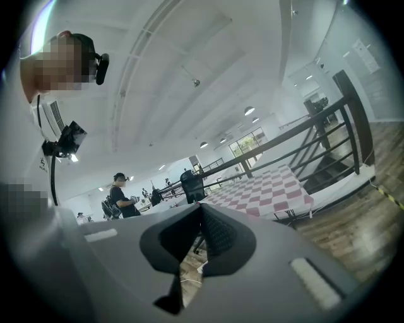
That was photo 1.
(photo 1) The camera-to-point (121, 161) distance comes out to 3.97 meters.
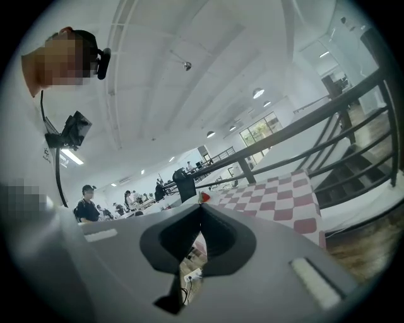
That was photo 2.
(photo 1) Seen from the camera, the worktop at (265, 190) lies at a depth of 0.69 meters.
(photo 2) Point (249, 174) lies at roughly 0.88 meters from the camera.
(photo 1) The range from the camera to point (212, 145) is 6.37 meters.
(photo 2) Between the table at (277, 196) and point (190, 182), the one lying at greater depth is point (190, 182).
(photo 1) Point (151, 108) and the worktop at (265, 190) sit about 4.04 meters from each other.
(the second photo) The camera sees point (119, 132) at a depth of 2.90 meters.
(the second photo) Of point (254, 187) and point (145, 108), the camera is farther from point (145, 108).
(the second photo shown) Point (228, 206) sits 0.67 meters from the camera.
